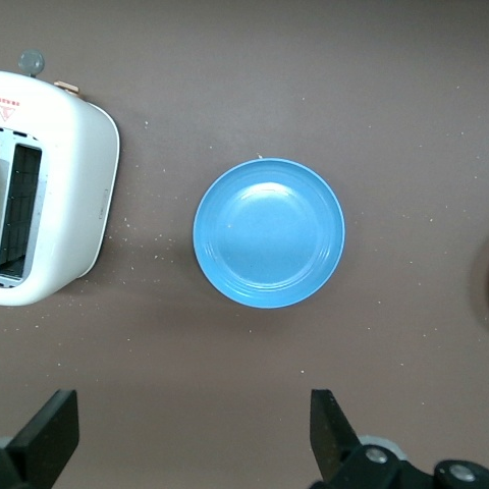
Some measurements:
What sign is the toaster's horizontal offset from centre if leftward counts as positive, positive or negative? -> Positive.
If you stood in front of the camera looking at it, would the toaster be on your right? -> Yes.
